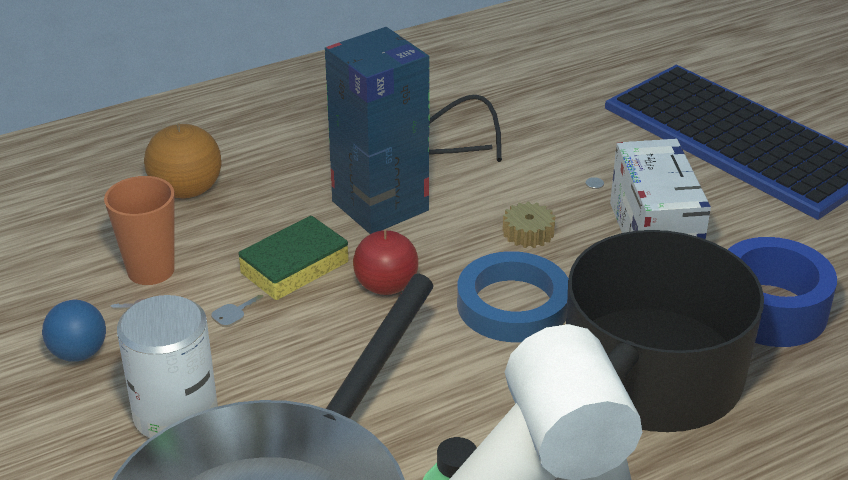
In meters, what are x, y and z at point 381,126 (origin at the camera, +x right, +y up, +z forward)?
(-0.042, 0.112, 1.310)

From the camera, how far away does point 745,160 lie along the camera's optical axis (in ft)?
4.798

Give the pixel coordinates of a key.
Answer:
(232, 312)

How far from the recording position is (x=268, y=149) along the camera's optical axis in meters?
1.509

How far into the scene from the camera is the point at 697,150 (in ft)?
4.891

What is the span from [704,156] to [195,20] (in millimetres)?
1817

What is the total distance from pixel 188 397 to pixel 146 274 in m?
0.226

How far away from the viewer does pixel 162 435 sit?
1090 mm

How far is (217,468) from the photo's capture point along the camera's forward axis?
1114mm

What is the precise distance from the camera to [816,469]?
44.08 inches

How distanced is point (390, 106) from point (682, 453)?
43.8 centimetres

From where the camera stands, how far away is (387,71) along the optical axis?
4.192 ft

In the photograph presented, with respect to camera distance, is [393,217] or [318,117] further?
[318,117]

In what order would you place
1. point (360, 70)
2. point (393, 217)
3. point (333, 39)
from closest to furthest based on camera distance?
point (360, 70) < point (393, 217) < point (333, 39)

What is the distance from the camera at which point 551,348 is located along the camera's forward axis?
2.475 feet

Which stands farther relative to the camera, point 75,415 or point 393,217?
point 393,217

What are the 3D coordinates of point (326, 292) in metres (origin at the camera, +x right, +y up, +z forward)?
(-0.096, -0.052, 1.306)

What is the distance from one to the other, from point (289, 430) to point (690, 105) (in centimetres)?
68.7
